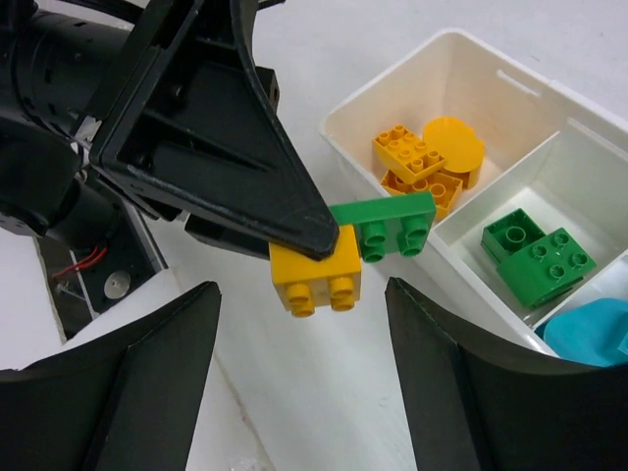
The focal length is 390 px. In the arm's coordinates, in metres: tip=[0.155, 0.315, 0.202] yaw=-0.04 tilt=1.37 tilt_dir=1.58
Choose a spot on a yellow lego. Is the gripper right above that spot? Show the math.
Yellow lego: pixel (308, 285)
Spot straight below the gripper: (302, 288)
Gap right in the image ~ 0.005 m
Gap up in the image ~ -0.003 m
Image right, in the arm's axes = (cos(yaw), sin(yaw)) = (cos(-0.04), sin(-0.04)) = (0.999, -0.040)
Image up, in the arm's axes = (-sin(yaw), cos(yaw)) = (0.040, 0.999)
Move = gap right * image right + gap up * image up = 0.005 * (0.999, -0.040) + (-0.003) * (0.040, 0.999) = (0.005, -0.003) m
Target = tip + move = (0.155, 0.315) + (0.005, -0.003) = (0.160, 0.312) m
Length of the move = sqrt(0.005**2 + (-0.003)**2) = 0.006 m
Lined up (within 0.02 m)? 0.006 < 0.02, so yes
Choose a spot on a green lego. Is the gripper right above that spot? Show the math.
Green lego: pixel (389, 225)
Spot straight below the gripper: (302, 288)
Gap right in the image ~ 0.035 m
Gap up in the image ~ 0.019 m
Image right, in the arm's axes = (cos(yaw), sin(yaw)) = (cos(-0.04), sin(-0.04)) = (0.999, -0.040)
Image up, in the arm's axes = (-sin(yaw), cos(yaw)) = (0.040, 0.999)
Move = gap right * image right + gap up * image up = 0.035 * (0.999, -0.040) + 0.019 * (0.040, 0.999) = (0.036, 0.018) m
Target = tip + move = (0.155, 0.315) + (0.036, 0.018) = (0.191, 0.333) m
Length of the move = sqrt(0.036**2 + 0.018**2) = 0.040 m
Lined up (within 0.02 m)? 0.040 >= 0.02, so no
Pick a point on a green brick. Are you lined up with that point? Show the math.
Green brick: pixel (546, 269)
Spot straight below the gripper: (302, 288)
Gap right in the image ~ 0.125 m
Gap up in the image ~ 0.043 m
Image right, in the arm's axes = (cos(yaw), sin(yaw)) = (cos(-0.04), sin(-0.04)) = (0.999, -0.040)
Image up, in the arm's axes = (-sin(yaw), cos(yaw)) = (0.040, 0.999)
Move = gap right * image right + gap up * image up = 0.125 * (0.999, -0.040) + 0.043 * (0.040, 0.999) = (0.127, 0.038) m
Target = tip + move = (0.155, 0.315) + (0.127, 0.038) = (0.282, 0.353) m
Length of the move = sqrt(0.127**2 + 0.038**2) = 0.133 m
Lined up (within 0.02 m)? 0.133 >= 0.02, so no
